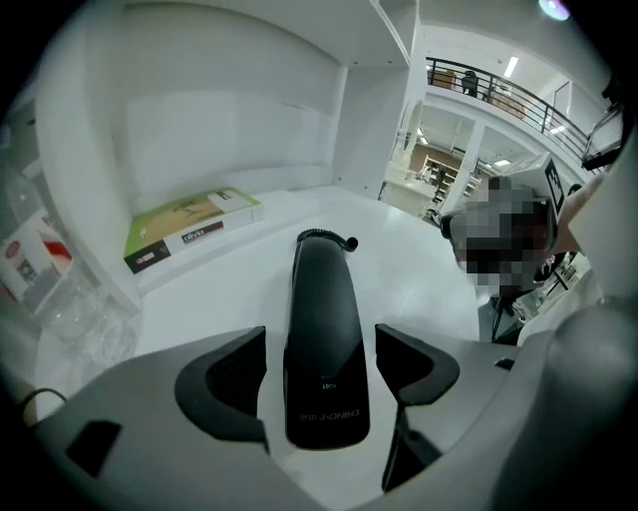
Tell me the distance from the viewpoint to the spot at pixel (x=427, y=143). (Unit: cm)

Estimated at 338.7 cm.

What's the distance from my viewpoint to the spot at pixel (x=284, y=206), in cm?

36.3 cm from the camera.

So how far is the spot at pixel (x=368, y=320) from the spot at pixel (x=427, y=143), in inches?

Approximately 226.0 in.

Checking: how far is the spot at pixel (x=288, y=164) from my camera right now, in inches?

I'd estimate 17.2 in.

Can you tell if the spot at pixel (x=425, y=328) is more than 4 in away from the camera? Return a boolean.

True

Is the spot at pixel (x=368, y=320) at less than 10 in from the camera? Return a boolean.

True

